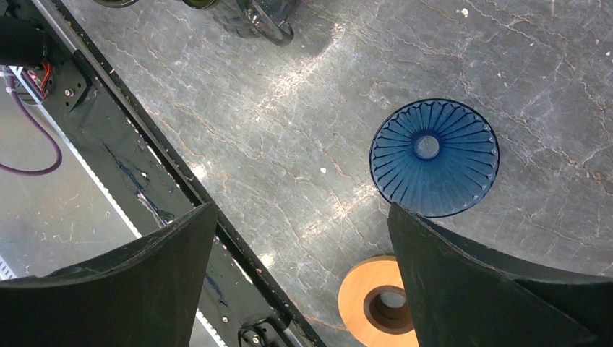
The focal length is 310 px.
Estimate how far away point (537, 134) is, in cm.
28.3
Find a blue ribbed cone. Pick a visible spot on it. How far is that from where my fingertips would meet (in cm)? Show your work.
Where the fingertips would meet: at (301, 211), depth ≈ 14.9 cm
Blue ribbed cone: at (435, 144), depth ≈ 31.1 cm
Ahead = object depth - fingertip depth = 31.1 - 14.9 = 16.2 cm
Right of the fingertips ≈ 13.2 cm
Down from the fingertips ≈ -4.8 cm
Total distance = √(ahead² + right² + down²) = √(16.2² + 13.2² + (-4.8)²) = 21.4 cm
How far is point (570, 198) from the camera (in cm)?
28.6
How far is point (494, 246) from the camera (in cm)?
31.7
